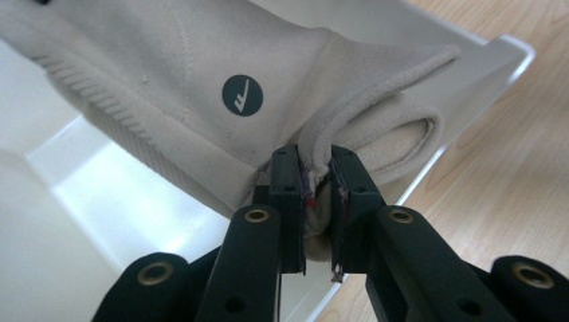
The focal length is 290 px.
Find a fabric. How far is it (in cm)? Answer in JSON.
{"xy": [208, 83], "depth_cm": 12.8}
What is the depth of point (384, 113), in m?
0.115
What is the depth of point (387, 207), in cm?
7.5
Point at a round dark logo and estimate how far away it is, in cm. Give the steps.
Position in the image: (242, 94)
Opposite edges: (242, 75), (242, 116)
Size in pixels = 116 − 75 = 41 px
True size ≈ 1.9 cm
Depth = focal length × true size / size in pixels = 290 × 1.9 / 41 = 13.4 cm
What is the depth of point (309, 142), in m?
0.106
